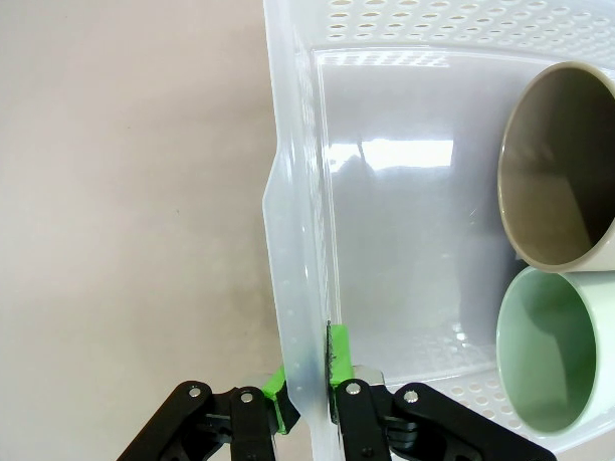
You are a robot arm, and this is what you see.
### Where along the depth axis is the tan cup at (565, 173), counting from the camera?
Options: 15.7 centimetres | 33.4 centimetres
15.7 centimetres

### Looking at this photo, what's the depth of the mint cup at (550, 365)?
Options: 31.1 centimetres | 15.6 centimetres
15.6 centimetres

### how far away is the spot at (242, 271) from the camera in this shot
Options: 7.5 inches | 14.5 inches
7.5 inches

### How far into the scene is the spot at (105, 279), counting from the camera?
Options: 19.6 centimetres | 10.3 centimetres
19.6 centimetres

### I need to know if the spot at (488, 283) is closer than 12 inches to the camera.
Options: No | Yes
Yes

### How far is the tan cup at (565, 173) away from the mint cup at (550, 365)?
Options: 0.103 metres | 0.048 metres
0.103 metres

